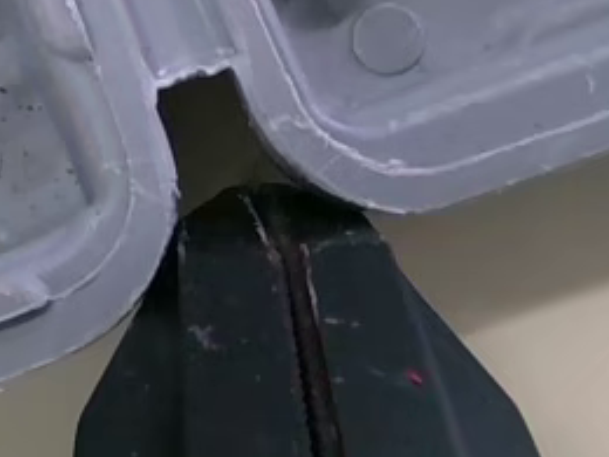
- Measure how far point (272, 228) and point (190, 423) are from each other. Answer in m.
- I'd say 0.025 m.
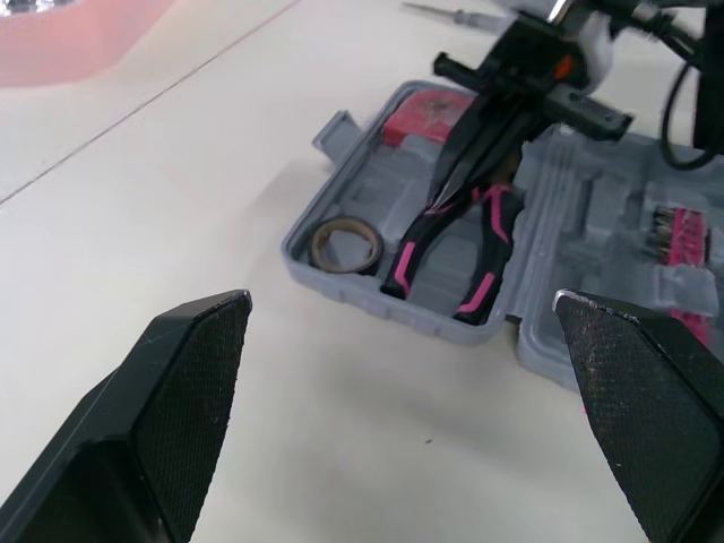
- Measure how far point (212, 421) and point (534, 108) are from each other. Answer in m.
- I'd say 0.226 m.
